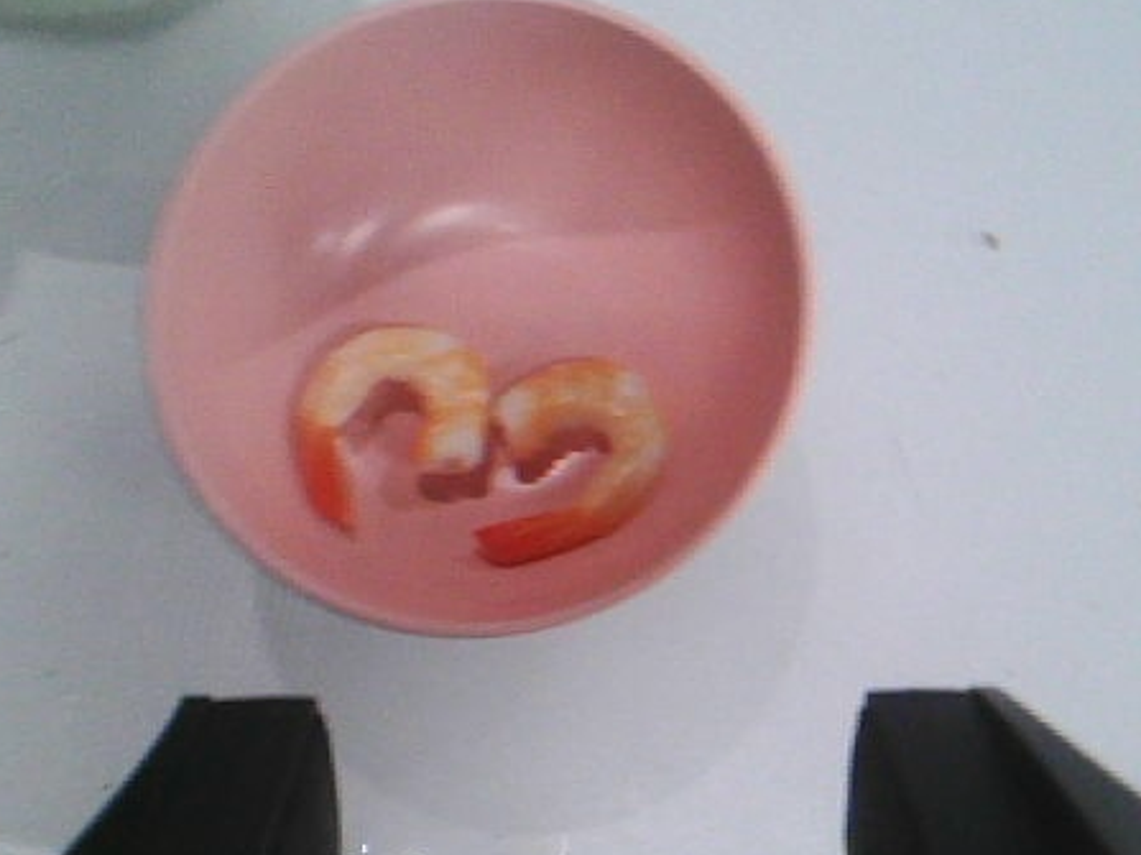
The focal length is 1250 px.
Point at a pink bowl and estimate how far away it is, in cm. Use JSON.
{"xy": [506, 169], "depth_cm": 30.2}
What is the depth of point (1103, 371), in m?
0.32
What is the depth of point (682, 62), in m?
0.27
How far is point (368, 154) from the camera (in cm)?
28.8
